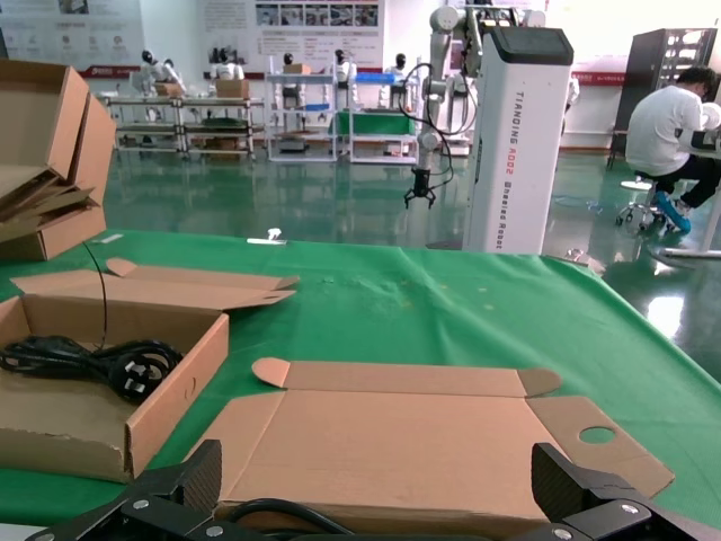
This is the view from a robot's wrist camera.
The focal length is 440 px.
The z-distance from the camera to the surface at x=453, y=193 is 466.8 cm.
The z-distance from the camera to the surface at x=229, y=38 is 614.3 cm.
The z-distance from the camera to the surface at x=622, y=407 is 43.6 cm.
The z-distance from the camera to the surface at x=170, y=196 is 422.7 cm.
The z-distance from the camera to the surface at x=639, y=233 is 334.9 cm.
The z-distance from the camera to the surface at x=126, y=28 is 602.3 cm.
